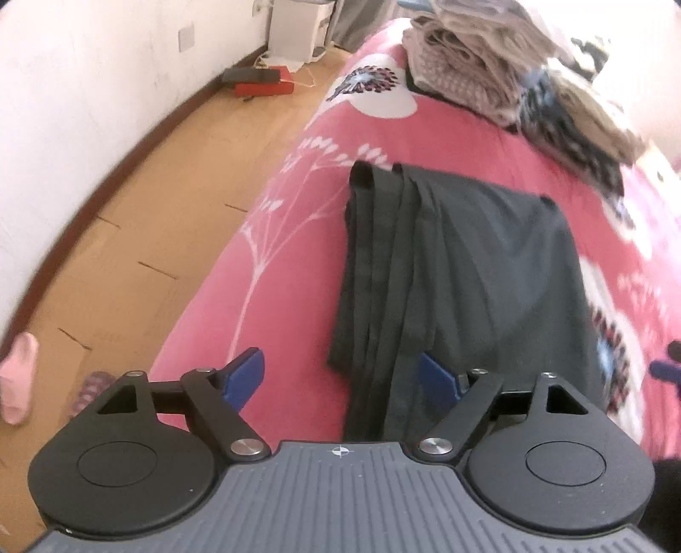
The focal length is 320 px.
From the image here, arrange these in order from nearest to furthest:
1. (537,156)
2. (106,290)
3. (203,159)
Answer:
1. (537,156)
2. (106,290)
3. (203,159)

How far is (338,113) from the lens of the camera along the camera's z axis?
368mm

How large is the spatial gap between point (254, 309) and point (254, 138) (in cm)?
93.6

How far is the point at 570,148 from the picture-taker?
16.54 inches

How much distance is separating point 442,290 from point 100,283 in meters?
0.818

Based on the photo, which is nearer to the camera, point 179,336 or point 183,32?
point 179,336

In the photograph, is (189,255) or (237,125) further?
(237,125)

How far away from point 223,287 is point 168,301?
0.547 metres

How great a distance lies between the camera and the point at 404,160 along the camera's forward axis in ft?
1.082

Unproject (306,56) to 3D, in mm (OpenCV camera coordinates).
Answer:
(-179, -1072, 1252)

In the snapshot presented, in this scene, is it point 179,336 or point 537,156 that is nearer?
point 179,336

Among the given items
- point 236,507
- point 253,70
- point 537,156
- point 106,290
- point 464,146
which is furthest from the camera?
point 253,70

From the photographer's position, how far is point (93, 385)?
0.514 metres

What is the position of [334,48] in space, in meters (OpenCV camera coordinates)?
(-0.049, -1.298, 1.452)

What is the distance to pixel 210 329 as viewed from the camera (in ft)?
0.708

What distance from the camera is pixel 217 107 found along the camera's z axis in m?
1.021

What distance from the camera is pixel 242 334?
0.695 feet

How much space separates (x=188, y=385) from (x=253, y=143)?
1035 millimetres

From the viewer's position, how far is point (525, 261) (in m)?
0.247

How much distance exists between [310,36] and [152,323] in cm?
136.4

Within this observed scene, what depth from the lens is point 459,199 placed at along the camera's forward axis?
259 mm

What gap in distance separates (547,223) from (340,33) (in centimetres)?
167.8

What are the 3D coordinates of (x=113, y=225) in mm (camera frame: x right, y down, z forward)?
(-653, -154, 725)
